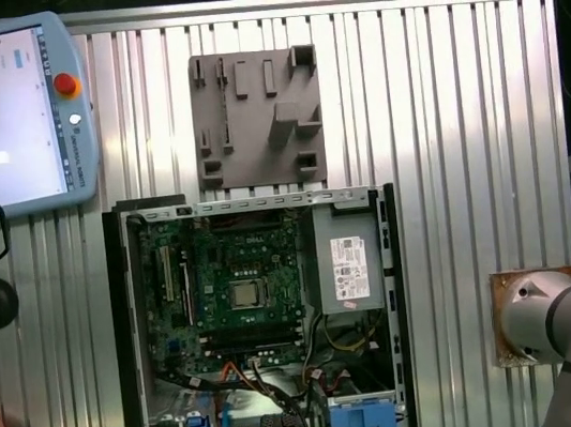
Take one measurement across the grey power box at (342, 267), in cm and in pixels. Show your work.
Real size ≈ 13.0 cm
Endpoints: (338, 209), (346, 311)
Size in the image = √((346 − 338)² + (311 − 209)²) = 102 px
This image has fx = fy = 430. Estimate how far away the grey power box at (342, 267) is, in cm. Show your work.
Depth = focal length × real size / size in the image = 430 × 13.0 / 102 = 54.8 cm
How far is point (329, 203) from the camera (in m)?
0.535
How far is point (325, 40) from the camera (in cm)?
69.6
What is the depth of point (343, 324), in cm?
69.0
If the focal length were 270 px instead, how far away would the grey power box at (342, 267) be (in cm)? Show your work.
Depth = focal length × real size / size in the image = 270 × 13.0 / 102 = 34.4 cm
